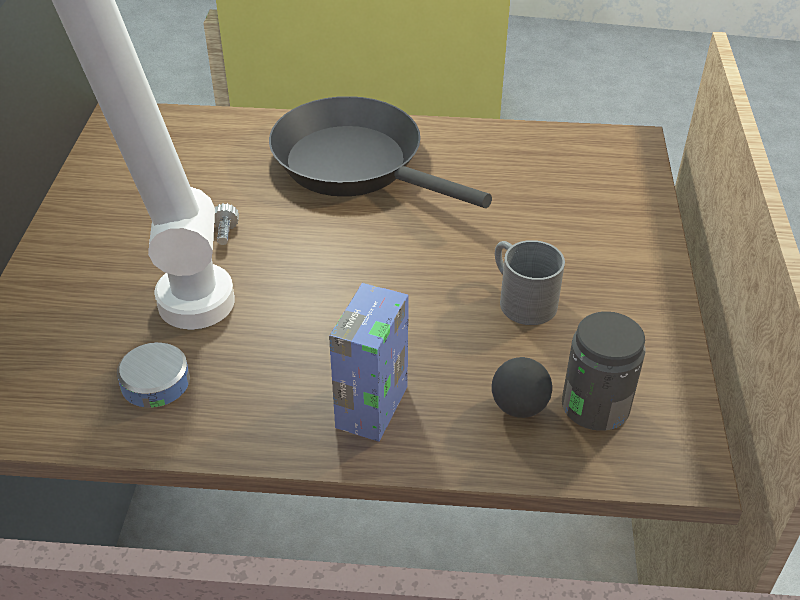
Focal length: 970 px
(1) Can you tell how far the bolt at <225, 221> is from the camera?
Solution: About 1.42 m from the camera.
(2) What's the as-the-crow-flies distance from the box at <369, 360> to the pan at <355, 149>?
Solution: It comes to 0.61 m.
(3) Tell me the distance from the viewpoint to the pan at <355, 149>.
Solution: Roughly 1.59 m.
(4) Find the real distance, not the image one, between the can at <153, 375> and the bolt at <225, 221>.
Solution: Just about 0.31 m.
(5) In terms of depth, which comes first from the camera: the spot at <519, 249> or the box at <369, 360>?
Solution: The box at <369, 360> sits closer.
(6) Of the spot at <399, 139> and the spot at <145, 92>, which is a longer way from the camera?
Solution: Probably the spot at <399, 139>.
(7) Need depth of the can at <153, 375> from the camera.
Solution: 1.19 m or so.
(8) If I'm looking through this camera, how far away is the spot at <731, 345>?
Solution: Approximately 1.33 m.
